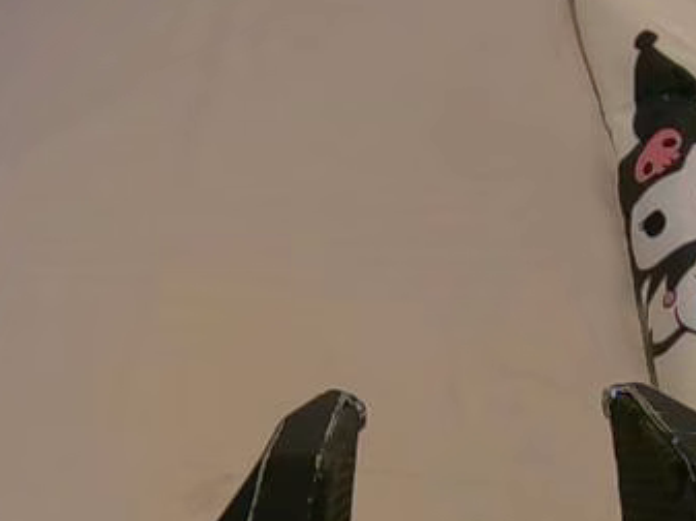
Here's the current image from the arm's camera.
The estimated depth of point (694,447) from the camera is 8 cm.
The depth at point (286,296) is 53 cm.
Looking through the camera, point (552,154) is about 61 cm away.
Along the camera's viewing axis, point (15,319) is 54 cm out.
